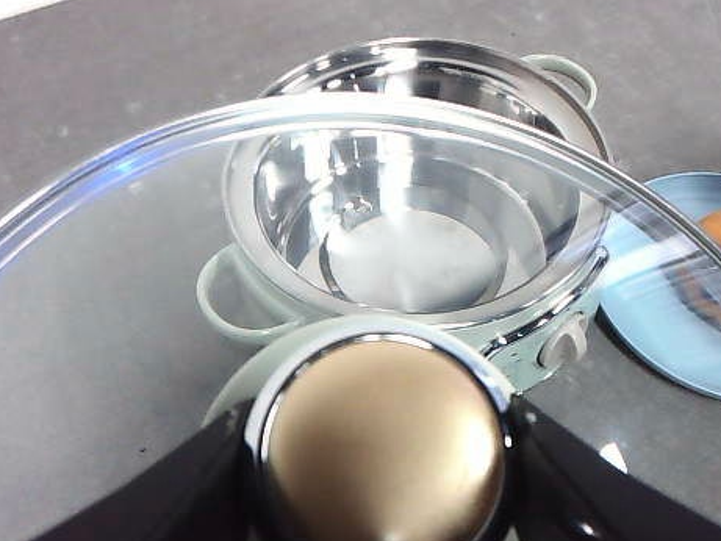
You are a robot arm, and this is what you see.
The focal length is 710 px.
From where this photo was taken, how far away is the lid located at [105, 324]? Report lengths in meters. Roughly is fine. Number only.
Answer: 0.54
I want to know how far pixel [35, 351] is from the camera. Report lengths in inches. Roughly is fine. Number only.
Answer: 21
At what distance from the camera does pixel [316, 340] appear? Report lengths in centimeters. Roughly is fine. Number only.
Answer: 11
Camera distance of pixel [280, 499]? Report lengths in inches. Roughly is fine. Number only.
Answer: 4
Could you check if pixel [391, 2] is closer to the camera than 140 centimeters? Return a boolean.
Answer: True
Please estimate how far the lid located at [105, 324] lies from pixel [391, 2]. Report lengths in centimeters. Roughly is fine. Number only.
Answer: 45
